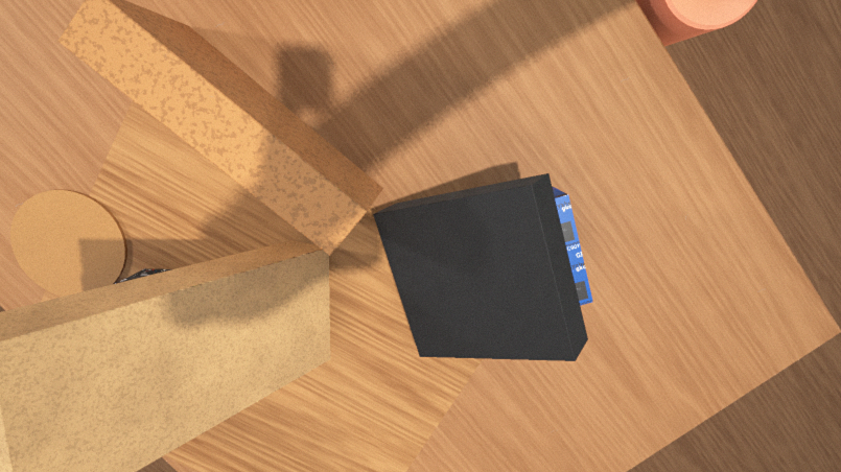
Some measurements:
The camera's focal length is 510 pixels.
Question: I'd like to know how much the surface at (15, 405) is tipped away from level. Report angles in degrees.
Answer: 61

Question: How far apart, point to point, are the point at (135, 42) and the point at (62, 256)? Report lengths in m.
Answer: 0.27

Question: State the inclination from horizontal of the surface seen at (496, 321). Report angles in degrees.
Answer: 34

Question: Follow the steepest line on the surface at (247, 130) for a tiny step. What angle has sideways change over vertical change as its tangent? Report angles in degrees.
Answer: 90

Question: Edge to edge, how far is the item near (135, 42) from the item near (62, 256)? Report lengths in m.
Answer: 0.14

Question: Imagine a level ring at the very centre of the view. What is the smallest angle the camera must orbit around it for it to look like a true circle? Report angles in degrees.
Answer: 12

